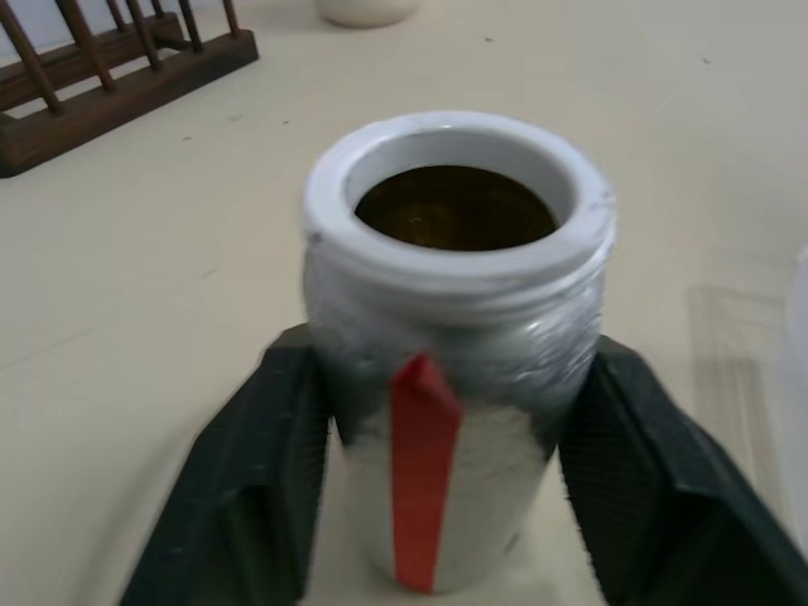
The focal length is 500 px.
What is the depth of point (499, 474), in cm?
7.5
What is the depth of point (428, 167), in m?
0.078
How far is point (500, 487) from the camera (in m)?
0.078
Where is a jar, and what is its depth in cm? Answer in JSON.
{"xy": [503, 321], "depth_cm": 5.8}
